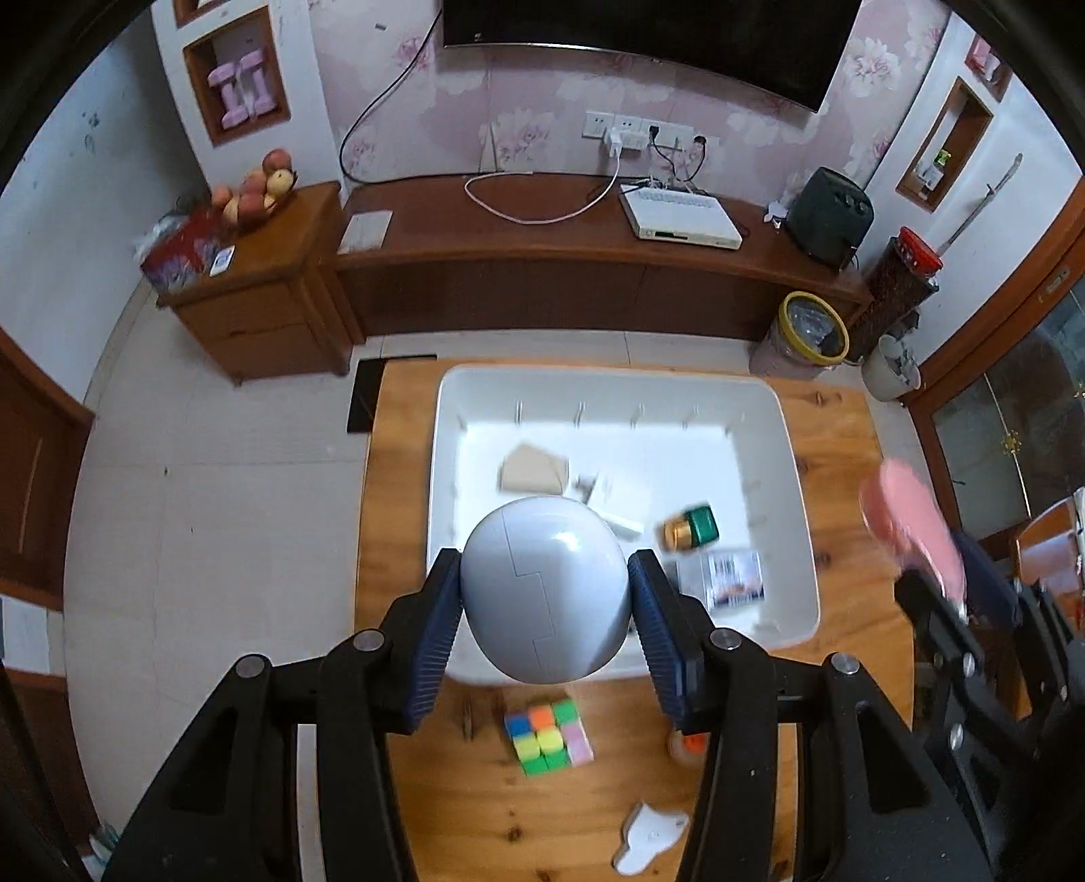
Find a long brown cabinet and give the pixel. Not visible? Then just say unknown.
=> column 611, row 272
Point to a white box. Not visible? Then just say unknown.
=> column 618, row 499
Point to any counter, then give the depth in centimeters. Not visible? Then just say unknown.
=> column 841, row 543, 39 centimeters
